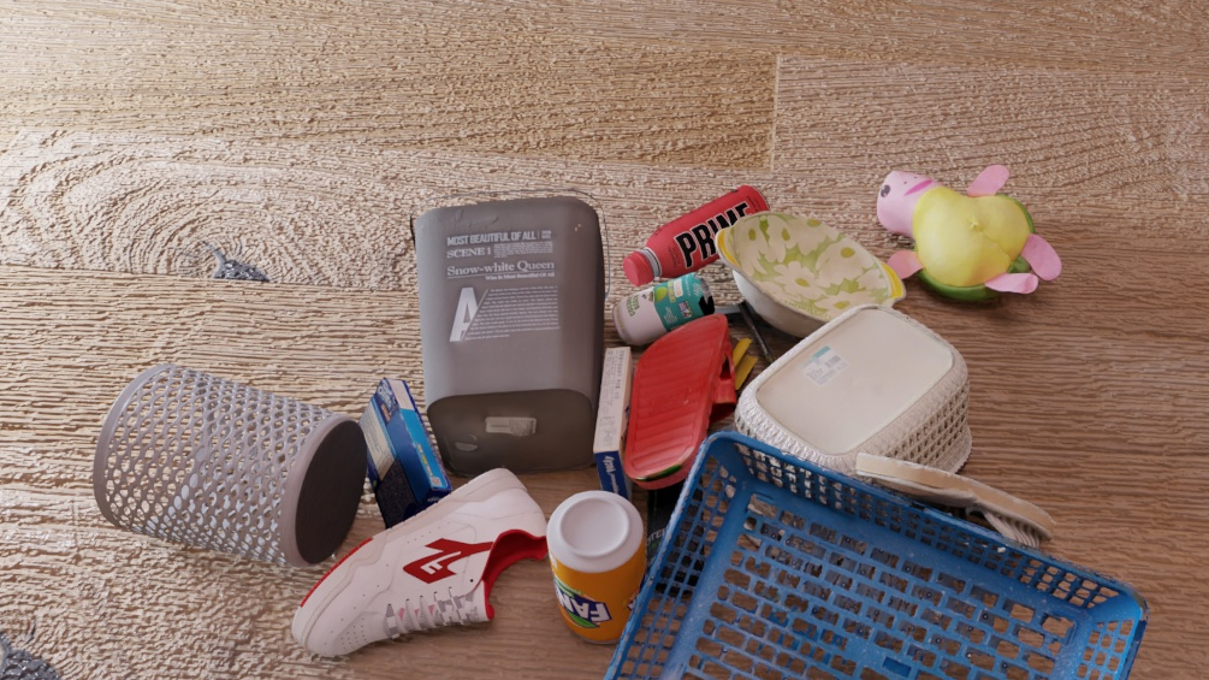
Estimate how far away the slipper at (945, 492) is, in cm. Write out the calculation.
Opposite edges: (857, 455), (1052, 534)
Physical size across the line of sight ≈ 18.0 cm
Size in the image = √((1052 - 857)² + (534 - 455)²) = 210 px
Focal length ≈ 1100 px
Depth = focal length · physical size / size in the image = 1100 · 18.0 / 210 = 94.3 cm
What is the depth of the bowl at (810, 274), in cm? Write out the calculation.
Opposite edges: (733, 279), (901, 280)
Physical size across the line of sight ≈ 18.1 cm
Size in the image = √((901 - 733)² + (280 - 279)²) = 168 px
Depth = focal length · physical size / size in the image = 1100 · 18.1 / 168 = 118.5 cm
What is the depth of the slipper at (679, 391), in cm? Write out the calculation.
Opposite edges: (693, 320), (672, 485)
Physical size across the line of sight ≈ 16.0 cm
Size in the image = √((693 - 672)² + (485 - 320)²) = 166 px
Depth = focal length · physical size / size in the image = 1100 · 16.0 / 166 = 106.0 cm
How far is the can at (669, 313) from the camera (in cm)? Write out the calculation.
Opposite edges: (615, 328), (707, 285)
Physical size across the line of sight ≈ 10.9 cm
Size in the image = √((707 - 615)² + (328 - 285)²) = 102 px
Depth = focal length · physical size / size in the image = 1100 · 10.9 / 102 = 117.5 cm
